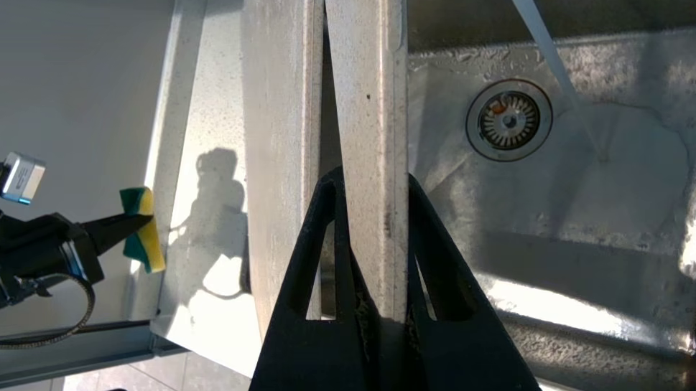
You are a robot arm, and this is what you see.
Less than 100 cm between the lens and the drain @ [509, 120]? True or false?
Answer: True
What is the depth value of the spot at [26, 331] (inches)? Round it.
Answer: The spot at [26, 331] sits 22 in from the camera.
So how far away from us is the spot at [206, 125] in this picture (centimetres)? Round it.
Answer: The spot at [206, 125] appears at a camera distance of 67 cm.
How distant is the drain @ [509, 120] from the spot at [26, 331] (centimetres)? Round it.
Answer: The segment joining the spot at [26, 331] and the drain @ [509, 120] has a length of 70 cm.
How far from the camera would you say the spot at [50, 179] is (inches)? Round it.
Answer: The distance between the lens and the spot at [50, 179] is 23 in.
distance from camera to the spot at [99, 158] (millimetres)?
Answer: Along the camera's viewing axis, the spot at [99, 158] is 616 mm out.
